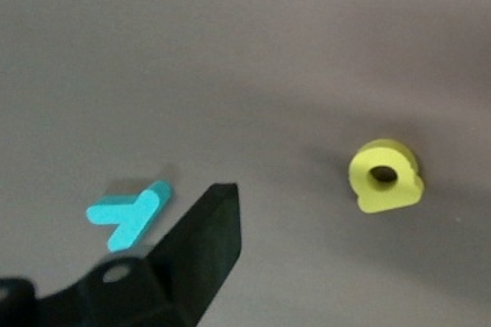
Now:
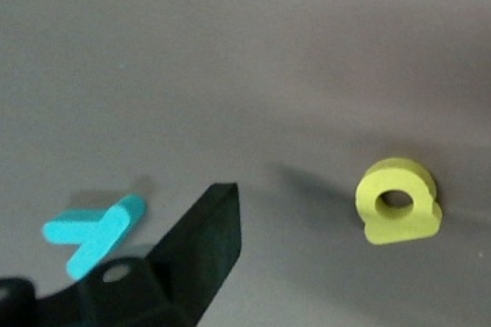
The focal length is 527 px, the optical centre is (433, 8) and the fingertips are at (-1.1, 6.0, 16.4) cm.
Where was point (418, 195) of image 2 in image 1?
[402, 170]
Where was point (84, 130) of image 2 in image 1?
[117, 127]
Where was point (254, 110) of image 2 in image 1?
[260, 102]
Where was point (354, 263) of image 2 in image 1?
[351, 229]
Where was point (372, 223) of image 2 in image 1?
[363, 194]
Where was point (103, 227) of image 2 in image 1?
[137, 209]
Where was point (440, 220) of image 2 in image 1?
[422, 190]
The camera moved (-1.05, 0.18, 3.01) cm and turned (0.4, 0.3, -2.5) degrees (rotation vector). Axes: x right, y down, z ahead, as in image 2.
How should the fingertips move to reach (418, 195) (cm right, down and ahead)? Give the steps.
Match in image 1: (402, 170)
Lens distortion: small
Without the rotation = (402, 170) rotated by (-0.4, -0.3, 2.5) degrees = (392, 173)
Parallax in x = 392 - 418 = -26 px
Pixels from centre = 392 - 433 = -41 px
Depth = (focal length * move right - pixels from centre * move ahead) / parallax = (527 * (-1.05) - (-41) * 3.01) / (-26) = (-553.35 - (-123.41)) / (-26) = -429.94 / (-26) = 16.5 cm
Right of the camera = (x - centre x) * depth / focal length = (418 - 433) * 16.5 / 527 = -0.5 cm
Down from the camera = (y - centre y) * depth / focal length = (195 - 8) * 16.5 / 527 = 5.9 cm
From the fingertips = (right, down, depth) - fingertips = (-0.5, 5.9, 16.5) - (-1.1, 6.0, 16.4) = (0.6, -0.1, 0.1) cm
Is that point where the fingertips would close? yes
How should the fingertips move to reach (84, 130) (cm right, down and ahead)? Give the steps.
Match in image 1: (117, 127)
Lens distortion: small
Without the rotation = (117, 127) rotated by (-0.4, -0.3, 2.5) degrees = (108, 117)
Parallax in x = 108 - 84 = 24 px
Pixels from centre = 108 - 433 = -325 px
Depth = (focal length * move right - pixels from centre * move ahead) / parallax = (527 * (-1.05) - (-325) * 3.01) / 24 = (-553.35 - (-978.25)) / 24 = 424.9 / 24 = 17.7 cm
Right of the camera: about -11.9 cm
Down from the camera: about 4.2 cm
From the fingertips = (right, down, depth) - fingertips = (-11.9, 4.2, 17.7) - (-1.1, 6.0, 16.4) = (-10.8, -1.8, 1.3) cm
Is that point where the fingertips would close? no
